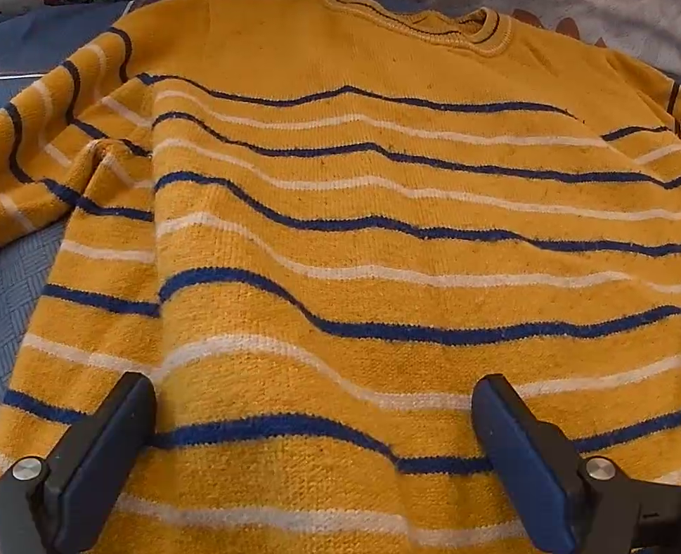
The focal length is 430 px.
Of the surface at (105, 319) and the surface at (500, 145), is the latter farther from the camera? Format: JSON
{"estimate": true}
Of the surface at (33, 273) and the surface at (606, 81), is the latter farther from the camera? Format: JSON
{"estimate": true}
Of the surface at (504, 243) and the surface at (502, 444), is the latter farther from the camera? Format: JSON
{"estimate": false}
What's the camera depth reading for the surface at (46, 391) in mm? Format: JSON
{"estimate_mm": 104}
